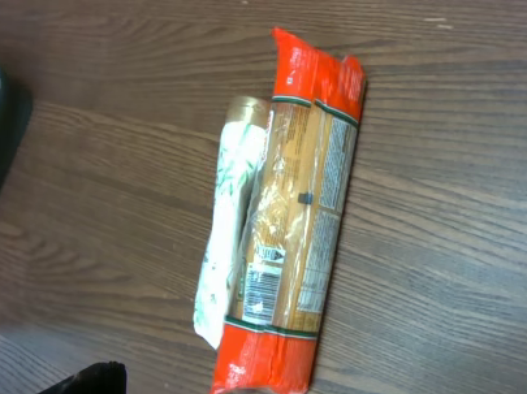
Does the barcode located at (260, 275) measure more than 4 cm in width?
No
Could you work out how the barcode located at (260, 275) must move to reach the pasta packet located at (290, 236), in terms of the camera's left/right, up/down and forward/back? Report lengths in cm.
right by 2.2; up by 3.0; forward by 0.8
